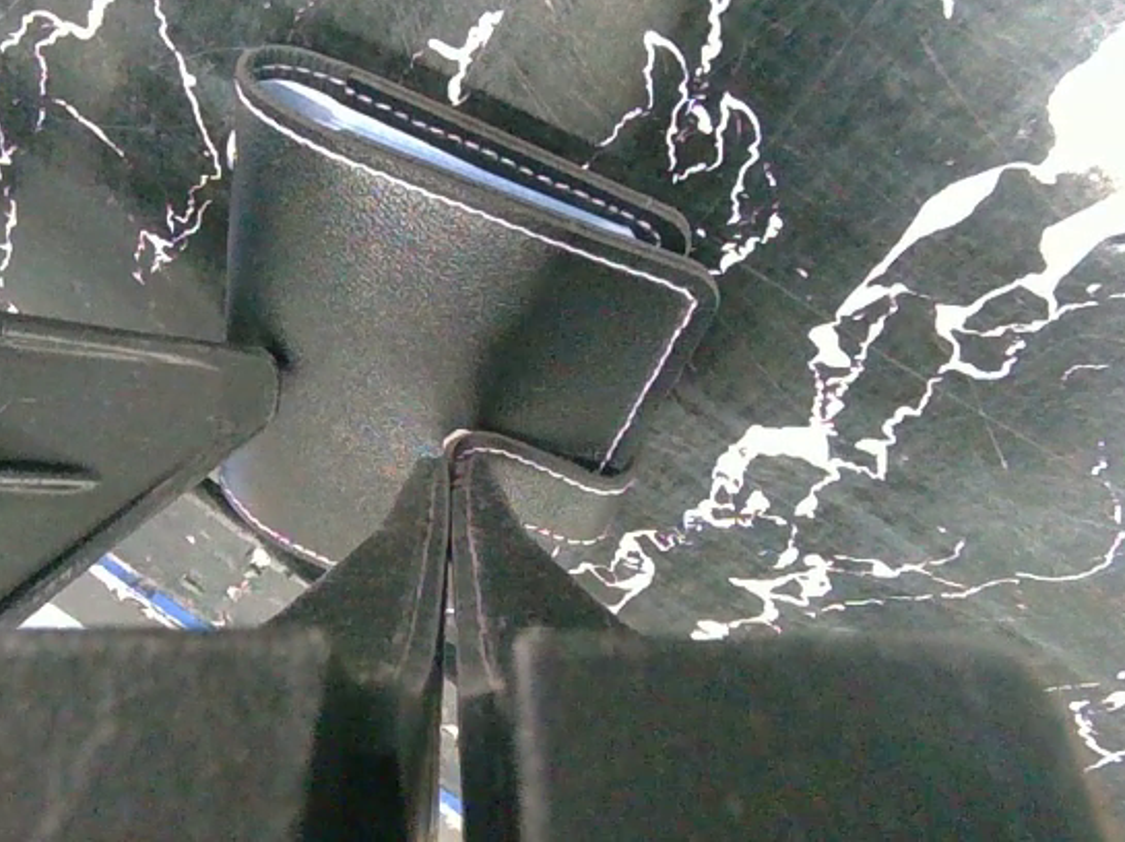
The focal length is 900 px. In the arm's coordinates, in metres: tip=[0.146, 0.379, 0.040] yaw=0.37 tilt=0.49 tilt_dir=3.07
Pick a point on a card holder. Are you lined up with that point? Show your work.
Card holder: pixel (490, 304)
Going straight down, the gripper lands at: (472, 440)
Gap right in the image ≈ 0.002 m
Gap up in the image ≈ 0.029 m
Image right, in the arm's axes = (cos(yaw), sin(yaw)) = (cos(0.37), sin(0.37)) = (0.932, 0.362)
Image up, in the arm's axes = (-sin(yaw), cos(yaw)) = (-0.362, 0.932)
Move = gap right × image right + gap up × image up = 0.002 × (0.932, 0.362) + 0.029 × (-0.362, 0.932) = (-0.009, 0.028) m
Goal = tip + move = (0.146, 0.379) + (-0.009, 0.028) = (0.137, 0.407) m
Length of the move = √((-0.009)² + 0.028²) = 0.029 m
Lined up (within 0.02 m)? 0.029 ≥ 0.02, so no
